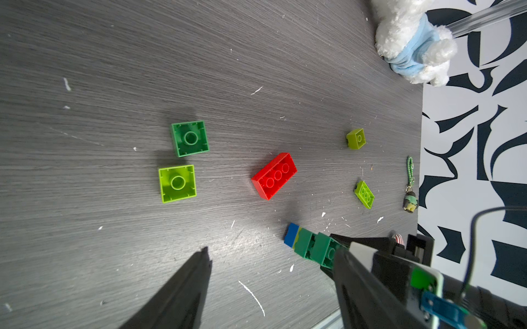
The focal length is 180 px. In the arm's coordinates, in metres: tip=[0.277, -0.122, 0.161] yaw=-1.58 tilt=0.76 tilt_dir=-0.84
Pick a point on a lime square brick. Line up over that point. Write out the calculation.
Lime square brick: pixel (176, 177)
Spot straight below the gripper: (195, 206)
Gap right in the picture: about -0.023 m
Gap up in the picture: about 0.035 m
Picture right, in the arm's axes = (cos(yaw), sin(yaw)) = (cos(-1.58), sin(-1.58)) = (-0.009, -1.000)
Picture up, in the arm's axes = (-sin(yaw), cos(yaw)) = (1.000, -0.009)
Move = gap right * picture right + gap up * picture up = -0.023 * (-0.009, -1.000) + 0.035 * (1.000, -0.009) = (0.035, 0.023) m
Target = tip + move = (0.277, -0.122) + (0.035, 0.023) = (0.312, -0.099) m
Length of the move = sqrt(0.035^2 + 0.023^2) = 0.042 m
Lined up already (within 0.02 m)? 0.042 >= 0.02, so no
